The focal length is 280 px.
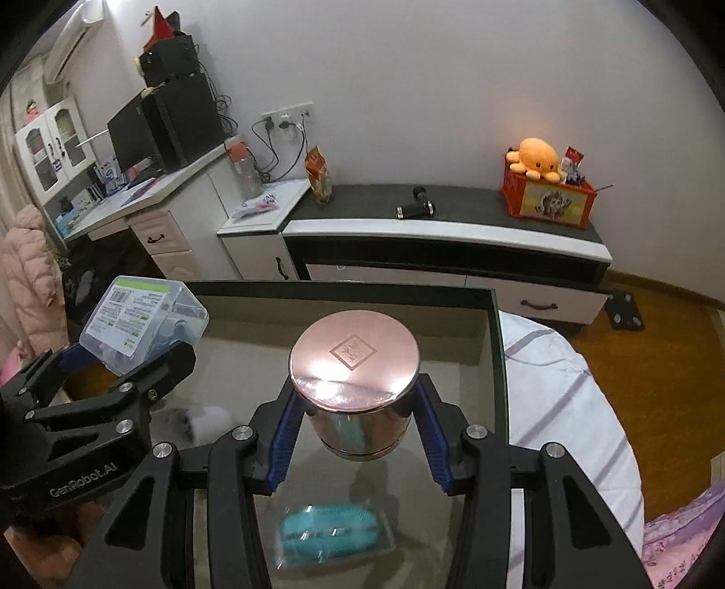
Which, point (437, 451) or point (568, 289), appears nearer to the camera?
point (437, 451)

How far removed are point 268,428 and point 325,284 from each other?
0.429 feet

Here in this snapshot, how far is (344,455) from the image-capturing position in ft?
0.365

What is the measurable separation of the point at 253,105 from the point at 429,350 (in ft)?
4.077

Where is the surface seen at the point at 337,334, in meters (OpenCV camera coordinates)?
(-0.007, 0.009, 0.104)

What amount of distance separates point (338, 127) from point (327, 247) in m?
0.506

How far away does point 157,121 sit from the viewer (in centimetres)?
65.7

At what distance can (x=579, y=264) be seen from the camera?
2.297 feet

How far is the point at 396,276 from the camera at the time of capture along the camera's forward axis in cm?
95.2

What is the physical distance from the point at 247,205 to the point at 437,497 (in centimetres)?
114.1

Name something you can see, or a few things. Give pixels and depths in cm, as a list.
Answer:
- low TV cabinet (453, 226): 82.1 cm
- rose-gold metal jar (354, 389): 8.8 cm

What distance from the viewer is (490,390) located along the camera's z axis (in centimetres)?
14.7

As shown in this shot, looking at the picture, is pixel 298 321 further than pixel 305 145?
No

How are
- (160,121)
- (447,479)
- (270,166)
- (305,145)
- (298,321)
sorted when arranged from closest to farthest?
(447,479) → (298,321) → (160,121) → (305,145) → (270,166)

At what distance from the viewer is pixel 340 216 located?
948 mm

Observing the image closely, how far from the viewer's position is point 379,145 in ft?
3.163

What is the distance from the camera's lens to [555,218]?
0.767m

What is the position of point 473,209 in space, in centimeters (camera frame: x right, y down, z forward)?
(40.6, -35.6, 87.5)
